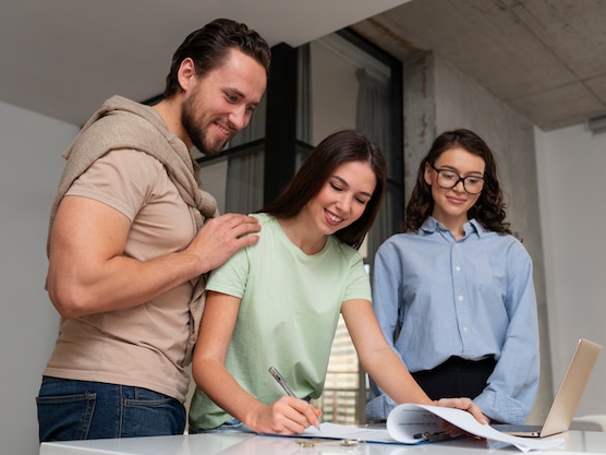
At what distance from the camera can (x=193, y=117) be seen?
1435 mm

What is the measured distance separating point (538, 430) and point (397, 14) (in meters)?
3.24

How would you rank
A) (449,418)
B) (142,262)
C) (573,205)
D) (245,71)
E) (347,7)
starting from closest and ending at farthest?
(449,418) < (142,262) < (245,71) < (347,7) < (573,205)

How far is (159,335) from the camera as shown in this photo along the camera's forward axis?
4.16 feet

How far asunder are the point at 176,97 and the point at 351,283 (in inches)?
23.5

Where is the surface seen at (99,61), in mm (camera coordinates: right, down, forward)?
(-1173, -957, 3773)

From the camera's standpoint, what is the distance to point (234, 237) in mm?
1373

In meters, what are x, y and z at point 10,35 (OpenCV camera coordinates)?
(-1.55, -1.02, 3.48)

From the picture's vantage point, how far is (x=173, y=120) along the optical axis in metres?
1.45

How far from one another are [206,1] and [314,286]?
2082 millimetres

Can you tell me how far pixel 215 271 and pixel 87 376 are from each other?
332mm

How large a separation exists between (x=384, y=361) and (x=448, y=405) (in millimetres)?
203

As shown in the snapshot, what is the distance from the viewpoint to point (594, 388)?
5.04 meters

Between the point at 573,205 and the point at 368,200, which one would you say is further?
the point at 573,205

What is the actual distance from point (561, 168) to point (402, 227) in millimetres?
3878

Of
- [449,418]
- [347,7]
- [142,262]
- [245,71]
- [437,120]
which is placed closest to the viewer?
[449,418]

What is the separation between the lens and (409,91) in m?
4.46

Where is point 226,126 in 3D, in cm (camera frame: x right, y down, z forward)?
(-17, -23, 147)

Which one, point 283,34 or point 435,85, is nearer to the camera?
point 283,34

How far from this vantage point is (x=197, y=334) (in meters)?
1.34

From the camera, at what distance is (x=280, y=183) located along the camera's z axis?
339 cm

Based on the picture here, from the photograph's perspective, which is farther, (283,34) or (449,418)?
(283,34)

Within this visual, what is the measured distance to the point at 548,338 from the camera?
5096mm
